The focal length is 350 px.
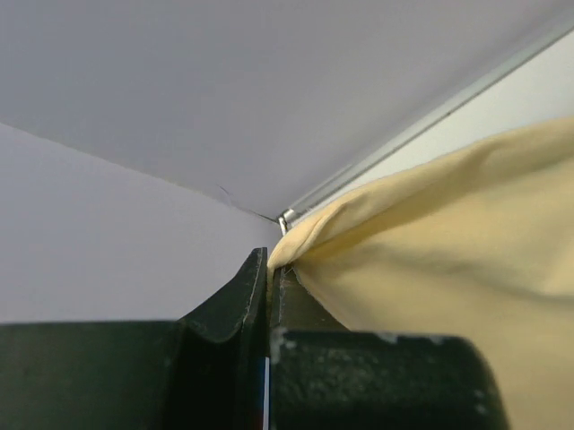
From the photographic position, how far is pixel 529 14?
49.3cm

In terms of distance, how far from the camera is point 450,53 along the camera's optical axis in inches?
20.47

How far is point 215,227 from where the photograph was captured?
0.658 metres

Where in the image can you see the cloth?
(430,233)

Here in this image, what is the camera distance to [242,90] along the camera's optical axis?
490mm

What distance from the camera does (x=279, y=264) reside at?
0.403ft

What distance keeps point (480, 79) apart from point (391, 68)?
0.162m

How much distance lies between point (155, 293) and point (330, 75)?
0.398 metres

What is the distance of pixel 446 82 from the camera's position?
0.568m

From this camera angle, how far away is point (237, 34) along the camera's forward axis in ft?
1.380

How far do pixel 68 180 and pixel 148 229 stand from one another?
127 mm

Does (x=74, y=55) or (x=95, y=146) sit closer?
(x=74, y=55)

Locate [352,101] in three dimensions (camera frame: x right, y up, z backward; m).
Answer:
(0.108, 0.186, -0.558)

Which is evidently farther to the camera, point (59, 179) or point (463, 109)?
point (463, 109)

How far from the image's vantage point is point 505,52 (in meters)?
0.537

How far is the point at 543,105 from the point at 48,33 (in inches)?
24.71

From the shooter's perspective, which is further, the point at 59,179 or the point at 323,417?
the point at 59,179

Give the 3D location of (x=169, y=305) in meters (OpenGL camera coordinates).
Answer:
(-0.165, -0.125, -0.504)
